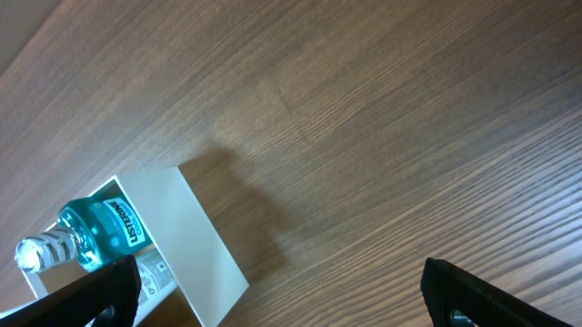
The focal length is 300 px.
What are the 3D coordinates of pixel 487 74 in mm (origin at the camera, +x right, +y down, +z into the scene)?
(200, -89, 293)

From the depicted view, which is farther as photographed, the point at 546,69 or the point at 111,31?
the point at 111,31

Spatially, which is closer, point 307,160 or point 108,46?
point 307,160

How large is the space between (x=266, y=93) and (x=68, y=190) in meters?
0.344

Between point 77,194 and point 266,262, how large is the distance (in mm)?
308

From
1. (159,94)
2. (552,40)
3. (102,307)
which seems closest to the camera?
(102,307)

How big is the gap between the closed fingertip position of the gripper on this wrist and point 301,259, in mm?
275

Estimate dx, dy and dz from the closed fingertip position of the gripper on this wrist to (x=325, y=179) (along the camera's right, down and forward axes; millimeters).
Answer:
(43, -15, 247)

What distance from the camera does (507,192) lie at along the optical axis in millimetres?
296

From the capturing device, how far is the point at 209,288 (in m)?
0.315

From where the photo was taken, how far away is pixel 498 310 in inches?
2.50

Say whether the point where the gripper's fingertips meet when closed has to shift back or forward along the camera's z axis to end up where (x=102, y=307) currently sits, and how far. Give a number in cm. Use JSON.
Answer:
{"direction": "back", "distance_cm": 2.0}

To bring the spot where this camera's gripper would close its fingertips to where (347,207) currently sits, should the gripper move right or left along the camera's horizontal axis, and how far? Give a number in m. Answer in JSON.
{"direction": "right", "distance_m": 0.068}

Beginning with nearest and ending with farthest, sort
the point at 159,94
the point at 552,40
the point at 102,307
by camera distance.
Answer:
1. the point at 102,307
2. the point at 552,40
3. the point at 159,94

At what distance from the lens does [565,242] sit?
0.287 meters

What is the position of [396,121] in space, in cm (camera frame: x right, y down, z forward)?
(11.6, -4.4, 31.8)

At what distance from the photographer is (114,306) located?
0.265ft

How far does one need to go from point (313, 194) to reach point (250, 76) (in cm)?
16.0

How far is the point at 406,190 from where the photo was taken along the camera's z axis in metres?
0.320

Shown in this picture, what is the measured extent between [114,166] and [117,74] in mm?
130

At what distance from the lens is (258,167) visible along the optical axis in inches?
14.24

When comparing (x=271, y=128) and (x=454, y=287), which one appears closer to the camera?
(x=454, y=287)

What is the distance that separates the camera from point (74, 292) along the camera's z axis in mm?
66

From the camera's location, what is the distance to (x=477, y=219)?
0.999 feet

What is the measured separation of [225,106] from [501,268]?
1.164 feet

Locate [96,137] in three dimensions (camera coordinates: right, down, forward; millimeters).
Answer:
(-276, -36, 422)

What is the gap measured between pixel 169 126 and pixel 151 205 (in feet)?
0.406
